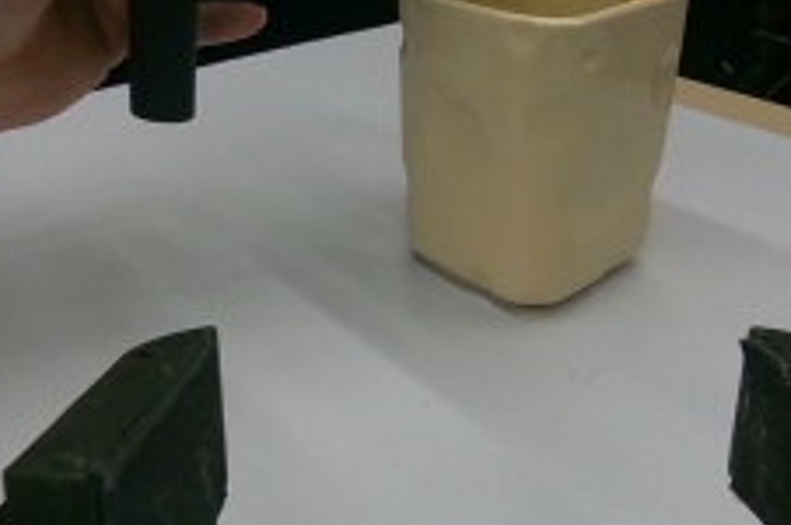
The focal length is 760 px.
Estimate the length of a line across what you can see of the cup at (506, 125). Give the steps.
Physical size ≈ 9.7 cm
Edge pixels: (404, 111), (664, 148)
Apparent size = √((664 − 404)² + (148 − 111)²) = 263 px
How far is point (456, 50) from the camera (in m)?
0.248
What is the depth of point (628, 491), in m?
0.217
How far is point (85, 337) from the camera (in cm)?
28.6
